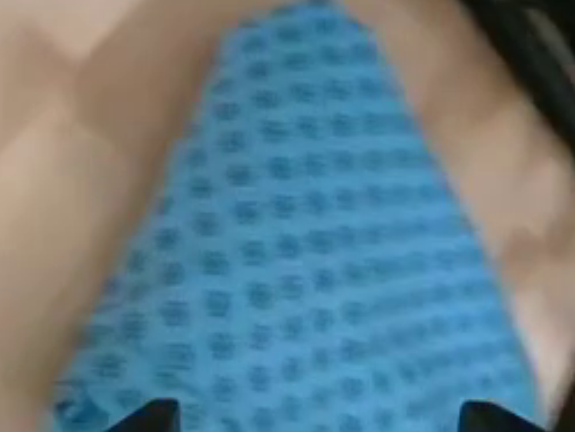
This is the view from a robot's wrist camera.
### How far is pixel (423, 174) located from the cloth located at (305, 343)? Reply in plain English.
It's about 9.9 cm.

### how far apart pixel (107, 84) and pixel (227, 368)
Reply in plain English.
Roughly 13.5 cm.

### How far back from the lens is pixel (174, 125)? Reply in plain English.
About 34.4 cm.

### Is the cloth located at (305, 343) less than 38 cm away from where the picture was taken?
Yes.

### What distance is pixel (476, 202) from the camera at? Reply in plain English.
46.4 cm or so.

